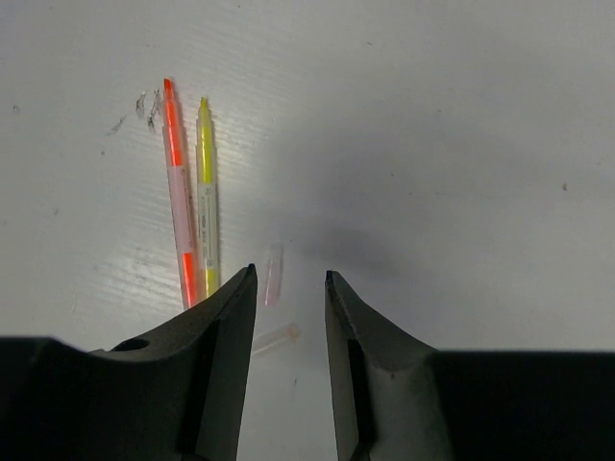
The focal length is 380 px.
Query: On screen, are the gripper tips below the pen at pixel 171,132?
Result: yes
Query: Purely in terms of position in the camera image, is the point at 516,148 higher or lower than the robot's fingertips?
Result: higher
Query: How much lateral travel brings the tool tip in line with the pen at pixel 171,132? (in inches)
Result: left 2.7 inches
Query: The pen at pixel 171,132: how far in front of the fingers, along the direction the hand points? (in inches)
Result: 3.5 inches
